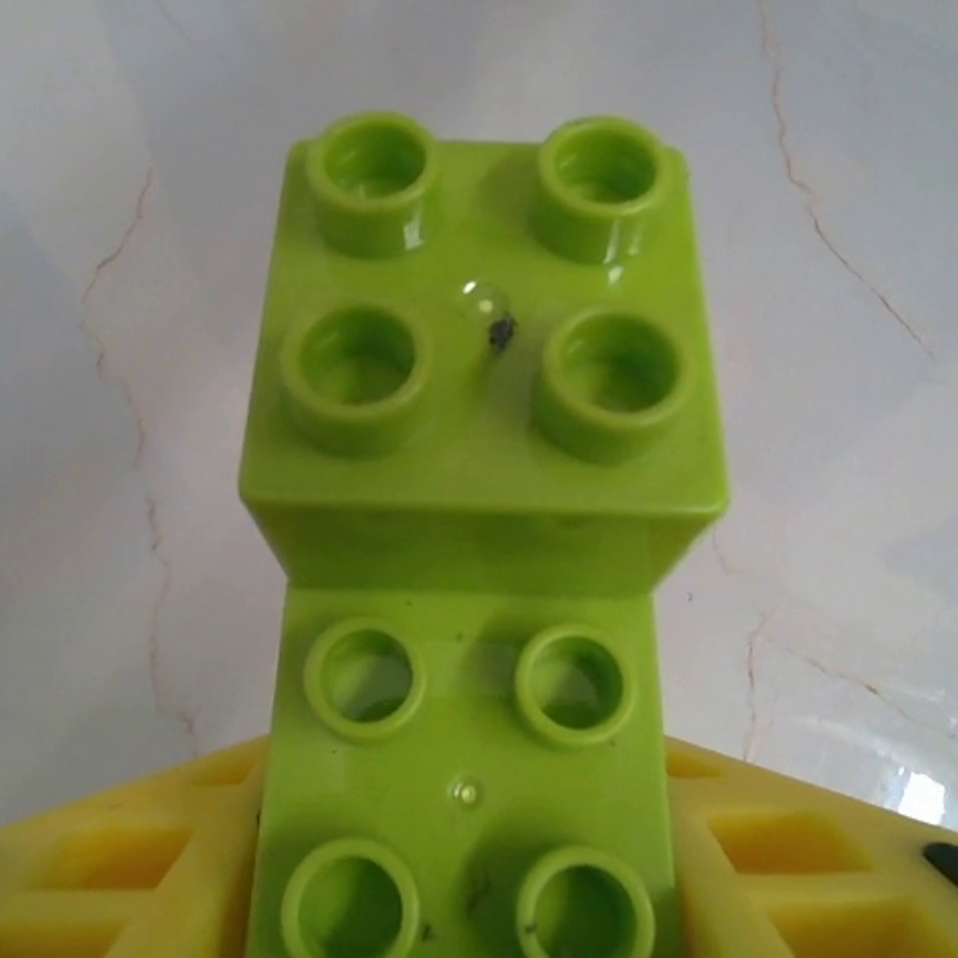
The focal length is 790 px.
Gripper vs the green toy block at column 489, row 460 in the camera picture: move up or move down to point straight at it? up
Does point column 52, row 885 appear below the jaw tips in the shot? yes
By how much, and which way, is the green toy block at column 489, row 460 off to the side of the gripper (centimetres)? right 0.2
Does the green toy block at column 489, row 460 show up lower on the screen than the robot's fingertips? no
